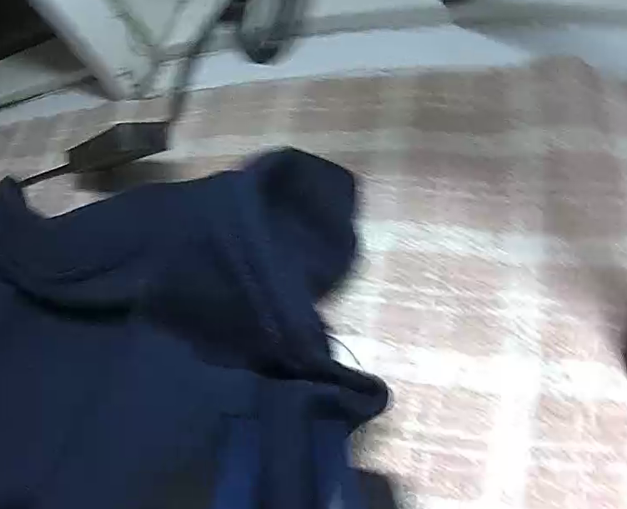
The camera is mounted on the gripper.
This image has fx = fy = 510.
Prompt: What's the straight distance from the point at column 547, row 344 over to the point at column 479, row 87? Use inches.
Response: 4.5

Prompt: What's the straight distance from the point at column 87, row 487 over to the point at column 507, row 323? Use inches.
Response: 5.7

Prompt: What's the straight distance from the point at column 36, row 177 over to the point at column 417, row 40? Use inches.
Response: 8.8

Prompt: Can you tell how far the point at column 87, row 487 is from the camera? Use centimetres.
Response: 14.2

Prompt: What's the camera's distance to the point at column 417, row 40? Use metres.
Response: 0.230

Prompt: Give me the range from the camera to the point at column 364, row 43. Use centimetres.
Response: 23.8

